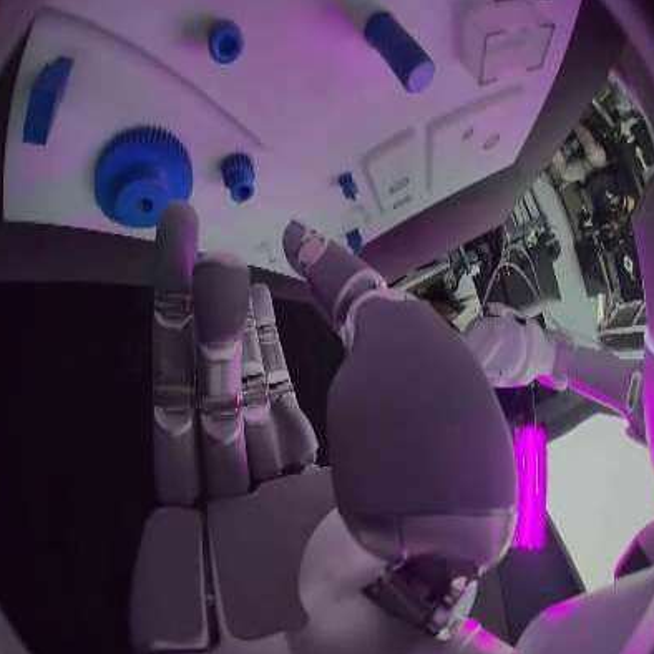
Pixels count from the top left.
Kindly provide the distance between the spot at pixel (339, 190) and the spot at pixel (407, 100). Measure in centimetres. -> roughly 9.8 centimeters
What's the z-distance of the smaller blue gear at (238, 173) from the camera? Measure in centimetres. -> roughly 12.8 centimeters
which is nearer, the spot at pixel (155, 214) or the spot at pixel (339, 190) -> the spot at pixel (155, 214)
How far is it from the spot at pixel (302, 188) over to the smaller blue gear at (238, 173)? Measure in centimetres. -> roughly 7.5 centimeters
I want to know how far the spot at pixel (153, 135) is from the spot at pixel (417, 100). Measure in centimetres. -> roughly 17.9 centimeters
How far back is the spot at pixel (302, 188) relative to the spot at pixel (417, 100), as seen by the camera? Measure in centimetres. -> roughly 5.7 centimeters
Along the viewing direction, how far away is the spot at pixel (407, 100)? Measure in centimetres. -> roughly 13.1 centimeters
